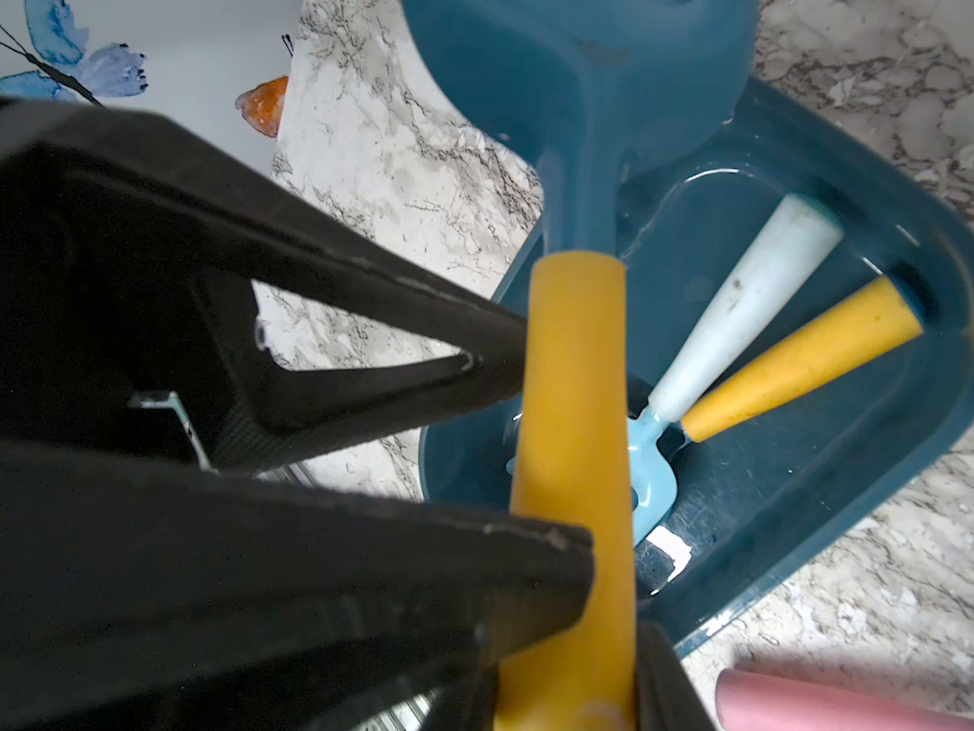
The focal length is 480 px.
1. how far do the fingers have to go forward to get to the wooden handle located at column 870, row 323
About 4.4 in.
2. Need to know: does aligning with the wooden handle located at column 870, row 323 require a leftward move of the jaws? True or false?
False.
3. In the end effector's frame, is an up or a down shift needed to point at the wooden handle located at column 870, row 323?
Up.
